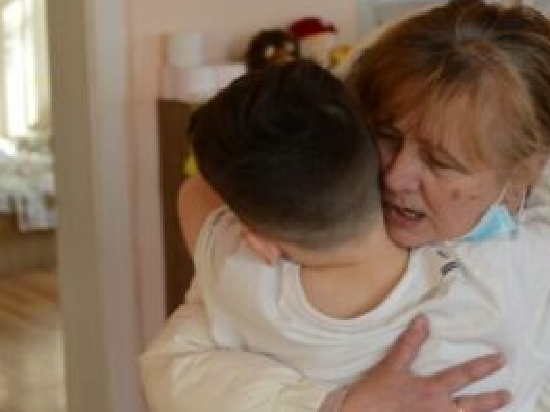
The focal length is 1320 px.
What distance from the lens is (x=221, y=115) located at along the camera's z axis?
3.35 ft

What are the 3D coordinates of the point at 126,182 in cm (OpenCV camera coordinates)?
(-40, -6, 356)

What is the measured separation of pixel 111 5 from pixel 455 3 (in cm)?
236

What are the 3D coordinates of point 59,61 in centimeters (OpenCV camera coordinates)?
(-59, -39, 360)

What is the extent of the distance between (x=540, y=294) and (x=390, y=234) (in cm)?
14

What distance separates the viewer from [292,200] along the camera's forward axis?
102cm

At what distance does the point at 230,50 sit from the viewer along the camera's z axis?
3675 mm

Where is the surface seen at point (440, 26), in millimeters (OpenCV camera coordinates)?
(143, -155, 1148)

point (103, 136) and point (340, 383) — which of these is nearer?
point (340, 383)

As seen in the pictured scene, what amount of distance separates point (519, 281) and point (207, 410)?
0.95 feet

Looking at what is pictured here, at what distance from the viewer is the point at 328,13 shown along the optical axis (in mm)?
3866

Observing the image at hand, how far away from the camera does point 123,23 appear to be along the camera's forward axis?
348 centimetres

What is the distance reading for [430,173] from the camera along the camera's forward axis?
1.11 metres

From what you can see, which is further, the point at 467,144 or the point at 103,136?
the point at 103,136

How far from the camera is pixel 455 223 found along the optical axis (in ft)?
3.70

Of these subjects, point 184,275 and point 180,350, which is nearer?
point 180,350

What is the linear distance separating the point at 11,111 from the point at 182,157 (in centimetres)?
459

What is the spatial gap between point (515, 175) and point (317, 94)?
241mm

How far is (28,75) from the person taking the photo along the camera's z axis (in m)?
7.89

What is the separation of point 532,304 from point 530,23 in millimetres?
252

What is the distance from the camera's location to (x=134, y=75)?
3534mm
